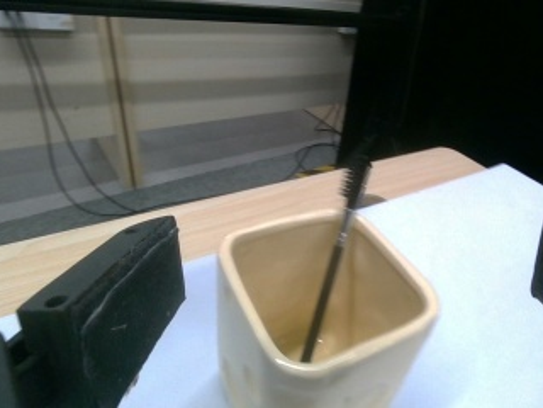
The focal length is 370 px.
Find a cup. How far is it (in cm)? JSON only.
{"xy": [382, 311], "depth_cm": 19.7}
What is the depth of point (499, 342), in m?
0.282
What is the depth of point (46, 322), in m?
0.056
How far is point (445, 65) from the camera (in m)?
1.257
